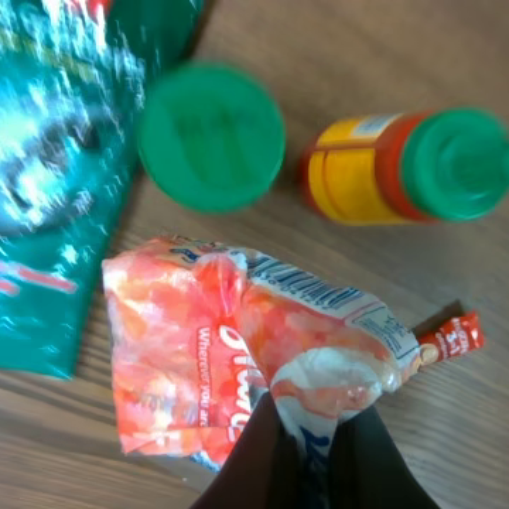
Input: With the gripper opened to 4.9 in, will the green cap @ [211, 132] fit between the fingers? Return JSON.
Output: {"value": true}
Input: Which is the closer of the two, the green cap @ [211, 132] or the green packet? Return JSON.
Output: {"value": "green cap"}
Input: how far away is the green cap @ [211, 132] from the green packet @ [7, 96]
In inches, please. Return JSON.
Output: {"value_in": 5}
